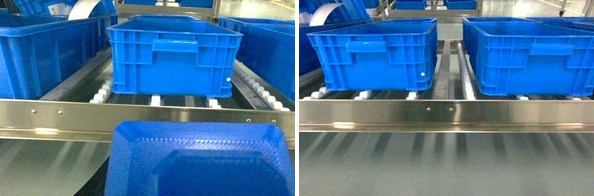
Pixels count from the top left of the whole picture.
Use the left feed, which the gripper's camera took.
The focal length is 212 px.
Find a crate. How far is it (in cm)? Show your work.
Pixel: (173, 57)
Opposite edges: (112, 53), (235, 58)
Span in pixels = √((235 - 112)² + (58 - 53)²) = 123 px
Actual span ≈ 28.9 cm
Depth = focal length · actual span / span in pixels = 212 · 28.9 / 123 = 49.8 cm
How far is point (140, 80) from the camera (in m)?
0.52
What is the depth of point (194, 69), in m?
0.51
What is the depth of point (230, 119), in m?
0.46
